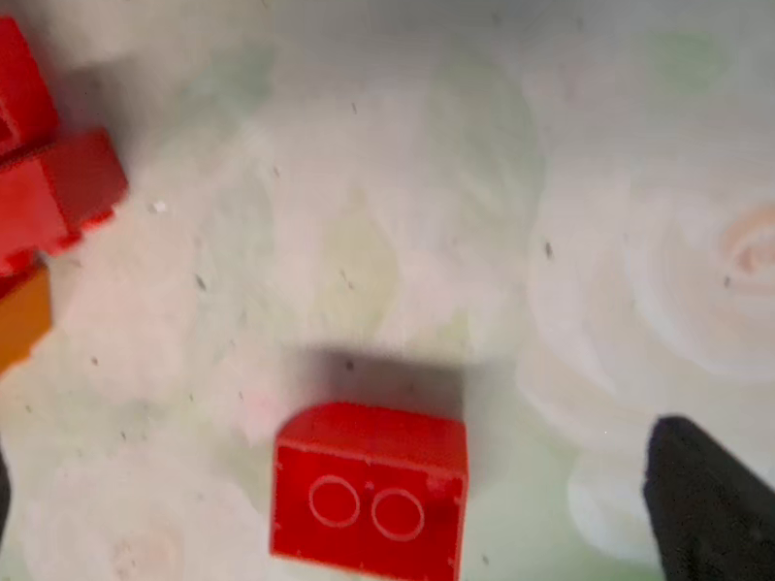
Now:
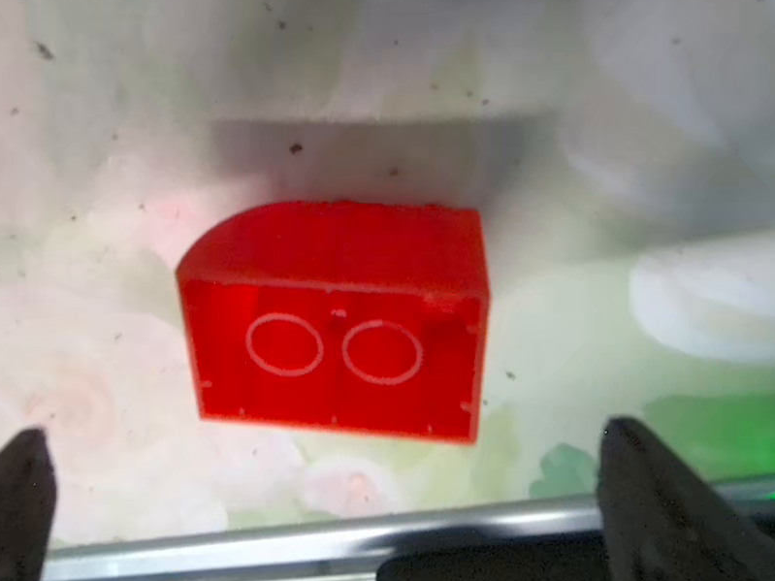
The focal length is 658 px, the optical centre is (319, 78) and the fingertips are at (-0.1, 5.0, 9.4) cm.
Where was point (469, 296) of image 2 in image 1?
[457, 476]
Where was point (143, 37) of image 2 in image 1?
[265, 283]
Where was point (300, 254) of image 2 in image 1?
[351, 434]
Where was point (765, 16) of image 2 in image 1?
[636, 315]
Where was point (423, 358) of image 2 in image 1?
[424, 522]
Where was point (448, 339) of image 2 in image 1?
[441, 512]
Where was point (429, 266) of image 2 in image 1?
[432, 453]
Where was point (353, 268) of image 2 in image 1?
[384, 448]
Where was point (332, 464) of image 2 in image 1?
out of view
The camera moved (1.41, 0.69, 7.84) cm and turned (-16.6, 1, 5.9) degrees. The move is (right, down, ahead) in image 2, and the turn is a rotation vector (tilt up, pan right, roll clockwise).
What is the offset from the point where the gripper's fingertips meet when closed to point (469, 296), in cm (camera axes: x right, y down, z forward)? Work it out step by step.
In image 1: (457, 476)
Lens distortion: small, but non-square pixels can throw off triangulation
Depth by eye ~ 9.6 cm
Right of the camera ~ 2.2 cm
Down from the camera ~ 3.0 cm
Offset = (right, down, depth) - fingertips = (2.2, 3.0, 9.6) - (-0.1, 5.0, 9.4) = (2.3, -2.0, 0.2) cm
Would closing now pinch that exact spot? maybe
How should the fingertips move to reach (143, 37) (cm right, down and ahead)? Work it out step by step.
In image 1: (265, 283)
Lens distortion: small
Corrected for the turn = (265, 283) rotated by (16.6, -1, -5.9) degrees = (267, 91)
Shift in x = 267 - 143 = 124 px
Pixels from centre = 267 - 319 = -52 px
Depth = (focal length * move right - pixels from centre * move ahead) / shift = (658 * 1.41 - (-52) * 7.84) / 124 = (927.78 - (-407.68)) / 124 = 1335.46 / 124 = 10.8 cm
Right of the camera = (x - centre x) * depth / focal length = (143 - 319) * 10.8 / 658 = -2.9 cm
Down from the camera = (y - centre y) * depth / focal length = (37 - 78) * 10.8 / 658 = -0.7 cm
Offset = (right, down, depth) - fingertips = (-2.9, -0.7, 10.8) - (-0.1, 5.0, 9.4) = (-2.8, -5.7, 1.4) cm
Would closing now pinch that exact spot? no
